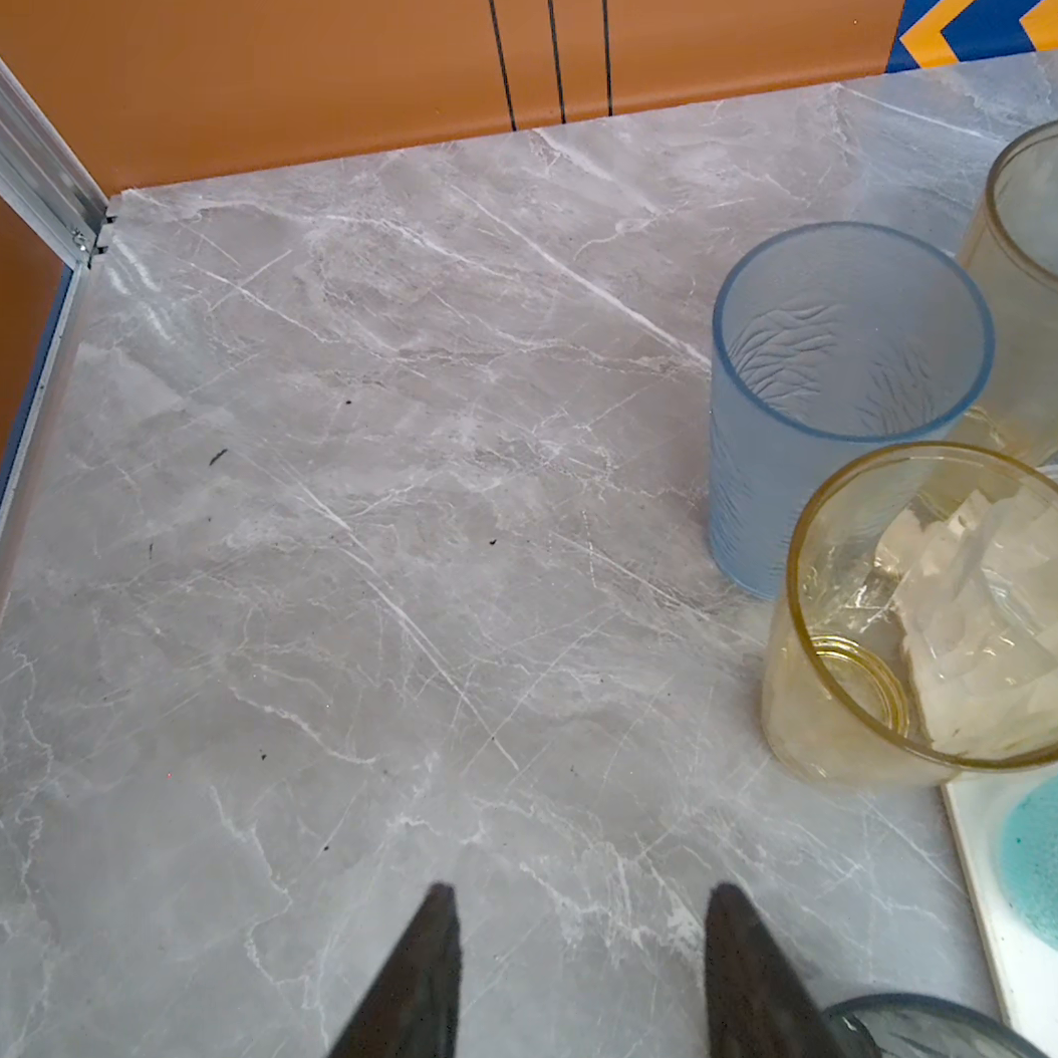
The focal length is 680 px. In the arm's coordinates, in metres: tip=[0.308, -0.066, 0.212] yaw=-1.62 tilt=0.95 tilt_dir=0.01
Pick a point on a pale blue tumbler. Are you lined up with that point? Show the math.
Pale blue tumbler: at (851, 314)
Going straight down, the gripper lands at: (617, 924)
Error right in the picture ≈ 0.095 m
Error up in the picture ≈ 0.185 m
Picture right, in the arm's axes = (cos(yaw), sin(yaw)) = (cos(-1.62), sin(-1.62)) = (-0.049, -0.999)
Picture up, in the arm's axes = (-sin(yaw), cos(yaw)) = (0.999, -0.049)
Move = error right × picture right + error up × picture up = 0.095 × (-0.049, -0.999) + 0.185 × (0.999, -0.049) = (0.180, -0.104) m
Target = tip + move = (0.308, -0.066) + (0.180, -0.104) = (0.488, -0.170) m
Distance to move = √(0.180² + (-0.104)²) = 0.208 m
Lined up (within 0.02 m)? 0.208 ≥ 0.02, so no
